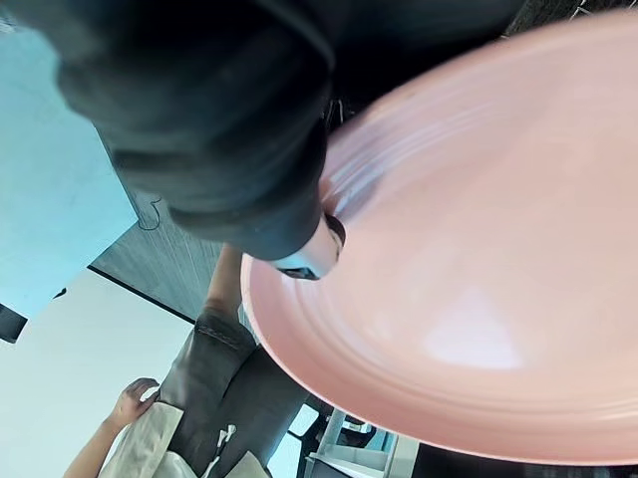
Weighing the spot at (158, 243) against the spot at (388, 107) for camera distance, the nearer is the spot at (388, 107).
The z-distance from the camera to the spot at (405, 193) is 113 mm.
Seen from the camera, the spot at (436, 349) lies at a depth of 181 mm.
